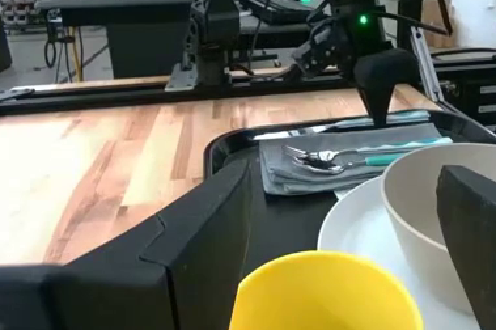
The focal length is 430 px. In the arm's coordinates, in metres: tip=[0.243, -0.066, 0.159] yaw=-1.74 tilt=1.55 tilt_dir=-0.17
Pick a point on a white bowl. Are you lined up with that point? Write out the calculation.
White bowl: at (414, 210)
Spot straight below the gripper: below the picture
Gap right in the picture ≈ 0.081 m
Gap up in the picture ≈ 0.222 m
Picture right, in the arm's axes = (cos(yaw), sin(yaw)) = (cos(-1.74), sin(-1.74)) = (-0.168, -0.986)
Picture up, in the arm's axes = (-sin(yaw), cos(yaw)) = (0.986, -0.168)
Move = gap right · picture right + gap up · picture up = 0.081 · (-0.168, -0.986) + 0.222 · (0.986, -0.168) = (0.205, -0.117) m
Goal = tip + move = (0.243, -0.066) + (0.205, -0.117) = (0.448, -0.183) m
Length of the move = √(0.205² + (-0.117)²) = 0.236 m
Lined up (within 0.02 m)? 0.236 ≥ 0.02, so no
